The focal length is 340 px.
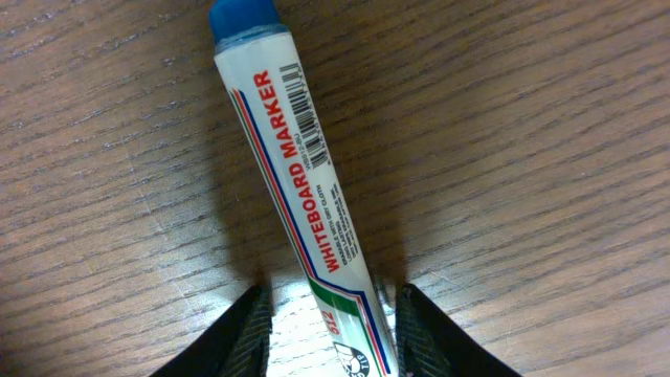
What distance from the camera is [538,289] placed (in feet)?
0.324

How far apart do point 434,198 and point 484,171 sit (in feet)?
0.046

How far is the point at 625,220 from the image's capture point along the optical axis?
0.092 m

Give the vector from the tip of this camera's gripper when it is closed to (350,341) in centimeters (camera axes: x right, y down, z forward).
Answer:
(0.5, 0.4, -1.0)

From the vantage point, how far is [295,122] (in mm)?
68

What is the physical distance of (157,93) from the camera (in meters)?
0.078

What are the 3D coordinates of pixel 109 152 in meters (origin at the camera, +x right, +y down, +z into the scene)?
(-0.054, -0.008, 0.082)

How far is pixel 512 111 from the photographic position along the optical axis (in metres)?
0.081

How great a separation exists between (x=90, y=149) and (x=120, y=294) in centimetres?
4.3

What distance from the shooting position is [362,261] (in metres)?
0.084

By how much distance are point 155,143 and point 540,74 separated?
93 mm

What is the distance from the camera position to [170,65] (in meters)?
0.076

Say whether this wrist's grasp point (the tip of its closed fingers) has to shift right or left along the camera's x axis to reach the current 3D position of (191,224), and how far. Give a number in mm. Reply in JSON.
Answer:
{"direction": "left", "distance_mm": 37}

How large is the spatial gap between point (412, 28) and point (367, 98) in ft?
0.058

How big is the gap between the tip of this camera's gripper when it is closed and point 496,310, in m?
0.050

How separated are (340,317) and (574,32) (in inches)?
3.34

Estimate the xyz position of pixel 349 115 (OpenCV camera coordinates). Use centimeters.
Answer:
(0.4, -1.7, 8.0)

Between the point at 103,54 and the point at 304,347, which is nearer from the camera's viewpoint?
the point at 103,54

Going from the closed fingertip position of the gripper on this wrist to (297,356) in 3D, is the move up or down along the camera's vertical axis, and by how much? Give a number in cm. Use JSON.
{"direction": "down", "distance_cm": 1.8}

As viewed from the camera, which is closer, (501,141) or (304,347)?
(501,141)

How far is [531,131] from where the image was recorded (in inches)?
3.26

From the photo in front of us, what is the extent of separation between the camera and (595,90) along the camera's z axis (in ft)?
0.261

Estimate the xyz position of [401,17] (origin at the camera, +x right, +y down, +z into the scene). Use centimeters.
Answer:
(1.5, -3.7, 7.3)

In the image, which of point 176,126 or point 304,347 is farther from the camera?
point 304,347
